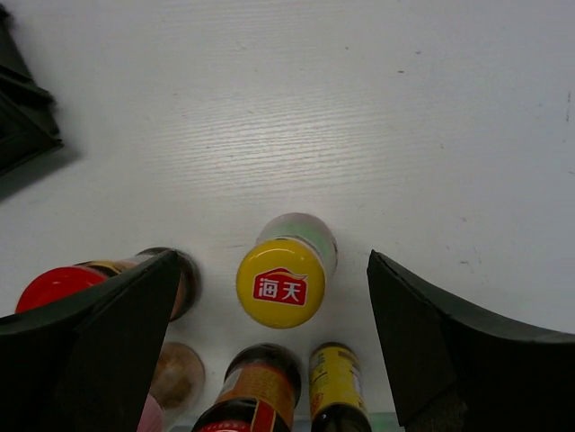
**What's the straight-line gap from fingertip to the sauce bottle at (338, 409) (centimeters)? Tell me briefly.**
I estimate 12.1 cm.

**How far left/right must the TCP travel to sit in line with the red lid at (60, 283) (centimeters)? Tell me briefly.**
It's 11.6 cm to the left.

**Tool tip moves 3 cm along its heading. Still short of the red lid at (60, 283) afterwards? (Y/N)**
N

